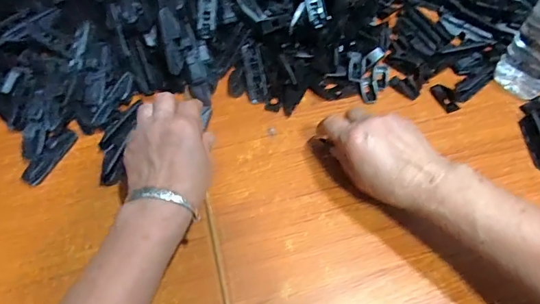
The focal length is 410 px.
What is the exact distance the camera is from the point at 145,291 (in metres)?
0.312

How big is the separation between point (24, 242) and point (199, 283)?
0.188 metres

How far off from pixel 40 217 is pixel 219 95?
0.242m

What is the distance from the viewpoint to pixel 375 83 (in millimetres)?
518

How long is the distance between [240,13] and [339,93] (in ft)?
0.512

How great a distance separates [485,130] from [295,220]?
10.03 inches

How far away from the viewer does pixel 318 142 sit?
18.77 inches

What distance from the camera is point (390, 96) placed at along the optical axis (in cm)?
51.1

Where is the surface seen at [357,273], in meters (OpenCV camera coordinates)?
(0.084, 0.116, 0.394)

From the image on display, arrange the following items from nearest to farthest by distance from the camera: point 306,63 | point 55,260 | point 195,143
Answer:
point 195,143 → point 55,260 → point 306,63

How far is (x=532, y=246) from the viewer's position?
0.987 ft

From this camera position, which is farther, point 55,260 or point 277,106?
point 277,106

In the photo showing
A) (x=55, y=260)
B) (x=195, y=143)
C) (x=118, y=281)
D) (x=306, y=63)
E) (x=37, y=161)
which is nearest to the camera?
(x=118, y=281)

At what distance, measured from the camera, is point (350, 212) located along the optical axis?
0.427m

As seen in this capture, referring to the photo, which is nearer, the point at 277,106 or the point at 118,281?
the point at 118,281

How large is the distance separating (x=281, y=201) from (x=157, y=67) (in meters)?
0.224

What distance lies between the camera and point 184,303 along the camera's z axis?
0.382 meters

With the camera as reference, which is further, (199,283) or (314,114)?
(314,114)

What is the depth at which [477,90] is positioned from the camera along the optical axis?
51.8 cm

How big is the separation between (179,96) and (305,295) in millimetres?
282

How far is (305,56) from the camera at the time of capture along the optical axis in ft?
1.665

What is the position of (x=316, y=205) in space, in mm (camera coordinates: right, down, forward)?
(49, 56, 433)

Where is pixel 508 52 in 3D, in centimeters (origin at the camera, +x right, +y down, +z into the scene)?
(29.2, -12.2, 50.4)
